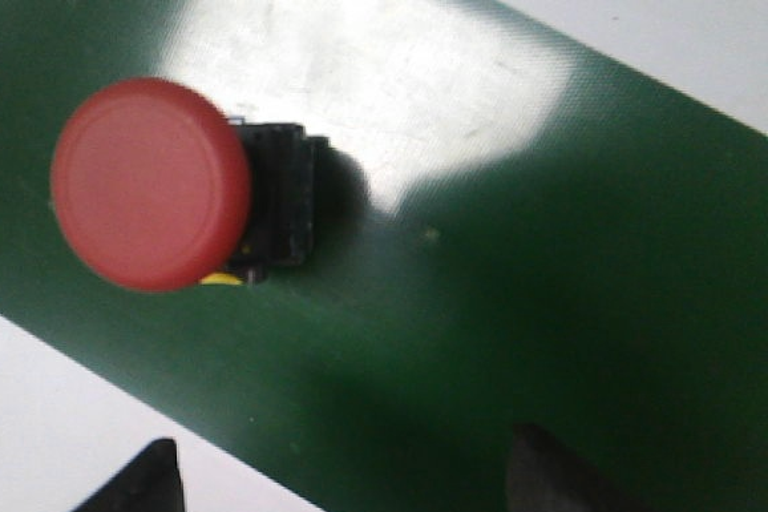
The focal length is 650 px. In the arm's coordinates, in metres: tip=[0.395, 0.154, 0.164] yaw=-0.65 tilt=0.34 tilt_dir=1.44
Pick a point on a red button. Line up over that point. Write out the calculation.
Red button: pixel (149, 172)
Where the gripper would land: (397, 394)
Offset right in the picture: about -0.025 m
Offset up in the picture: about 0.053 m
Picture right, in the arm's axes = (cos(yaw), sin(yaw)) = (cos(-0.65), sin(-0.65)) = (0.796, -0.605)
Picture up, in the arm's axes = (-sin(yaw), cos(yaw)) = (0.605, 0.796)
Move = offset right * picture right + offset up * picture up = -0.025 * (0.796, -0.605) + 0.053 * (0.605, 0.796) = (0.012, 0.057) m
New position = tip + move = (0.395, 0.154) + (0.012, 0.057) = (0.407, 0.211) m
Length of the move = sqrt(0.012^2 + 0.057^2) = 0.058 m
Lined up already (within 0.02 m)? 0.058 >= 0.02, so no
